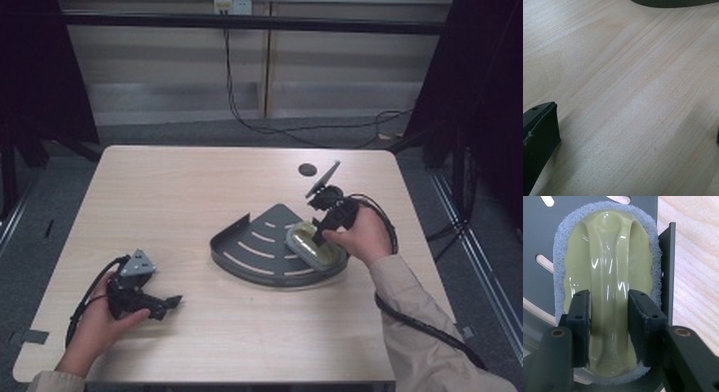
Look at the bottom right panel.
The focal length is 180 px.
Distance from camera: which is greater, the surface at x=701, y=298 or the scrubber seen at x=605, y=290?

The surface at x=701, y=298.

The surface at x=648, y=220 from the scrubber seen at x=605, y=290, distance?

7.7 centimetres.

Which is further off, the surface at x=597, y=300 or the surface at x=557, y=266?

The surface at x=557, y=266.

